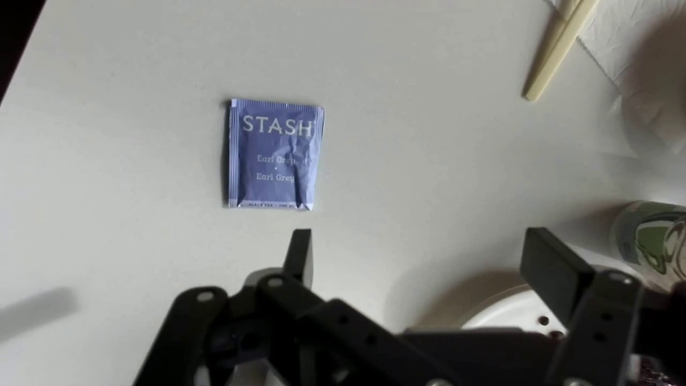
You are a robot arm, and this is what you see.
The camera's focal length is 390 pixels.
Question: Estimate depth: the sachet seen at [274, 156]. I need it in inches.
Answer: The sachet seen at [274, 156] sits about 11.1 inches away.

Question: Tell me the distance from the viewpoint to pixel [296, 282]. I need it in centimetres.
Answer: About 11.7 centimetres from the camera.

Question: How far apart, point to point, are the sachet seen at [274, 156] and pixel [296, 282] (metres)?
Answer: Looks like 0.176 metres.

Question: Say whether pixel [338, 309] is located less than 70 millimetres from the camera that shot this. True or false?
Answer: False

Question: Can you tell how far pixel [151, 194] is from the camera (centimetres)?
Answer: About 27.8 centimetres from the camera.

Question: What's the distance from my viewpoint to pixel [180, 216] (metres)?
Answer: Around 0.286 metres.

